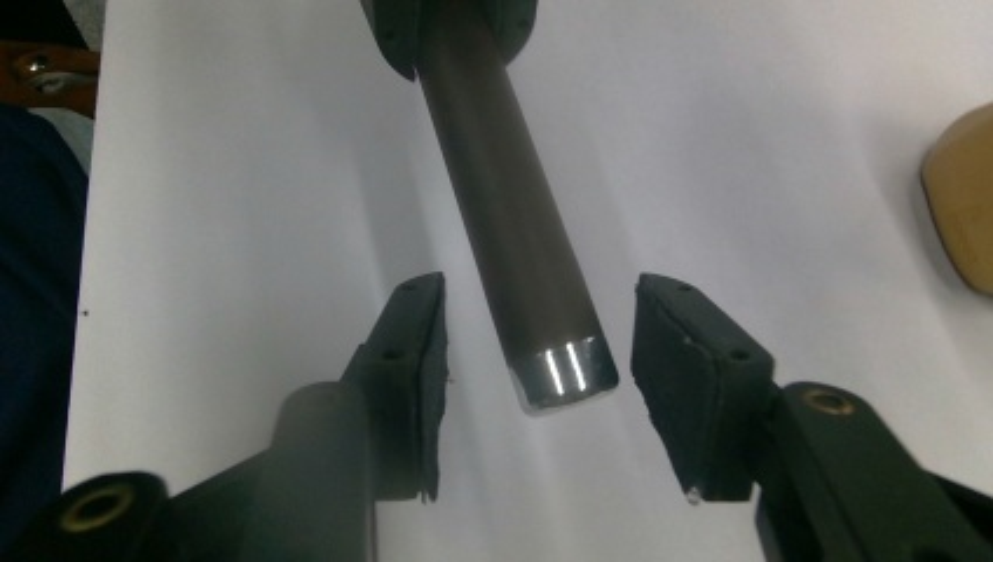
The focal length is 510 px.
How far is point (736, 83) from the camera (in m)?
0.217
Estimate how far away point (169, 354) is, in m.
0.158
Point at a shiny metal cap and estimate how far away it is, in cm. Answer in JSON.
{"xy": [567, 373], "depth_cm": 8.7}
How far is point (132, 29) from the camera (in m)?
0.192
